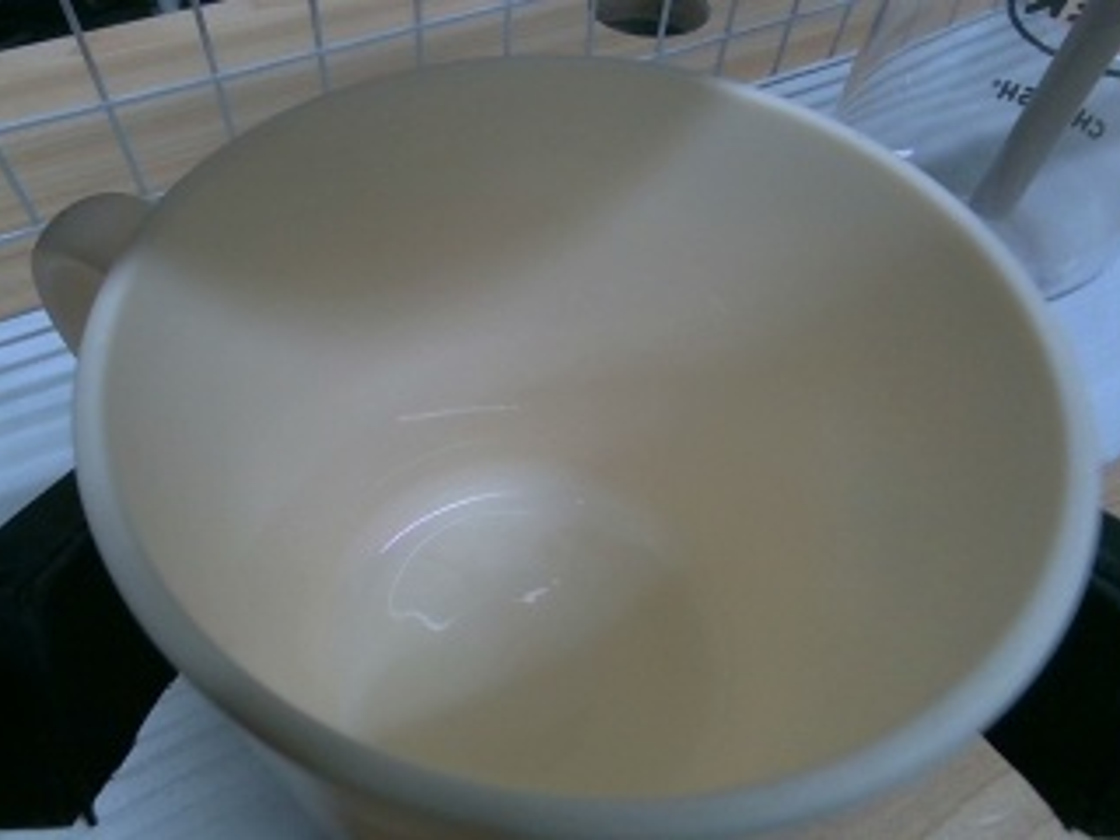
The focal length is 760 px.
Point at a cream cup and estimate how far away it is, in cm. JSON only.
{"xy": [593, 456], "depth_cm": 12.3}
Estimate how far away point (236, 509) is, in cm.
8.8
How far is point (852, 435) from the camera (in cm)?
8.8
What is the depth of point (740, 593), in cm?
10.3
